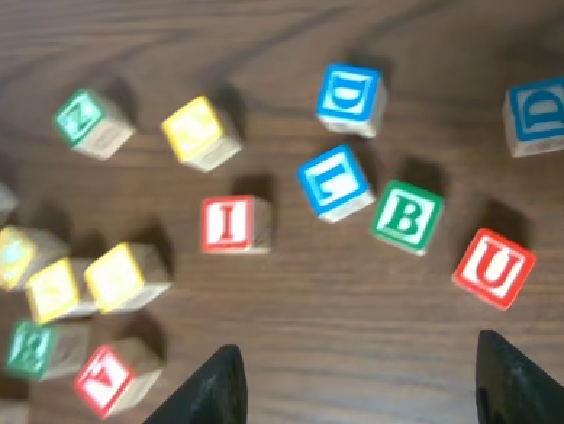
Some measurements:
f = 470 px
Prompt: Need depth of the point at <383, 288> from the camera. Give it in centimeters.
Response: 26

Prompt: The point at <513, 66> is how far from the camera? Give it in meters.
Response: 0.26

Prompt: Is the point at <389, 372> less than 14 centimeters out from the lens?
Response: nope

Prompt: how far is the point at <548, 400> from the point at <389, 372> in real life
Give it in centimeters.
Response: 20

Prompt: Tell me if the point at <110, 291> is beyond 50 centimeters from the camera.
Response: nope

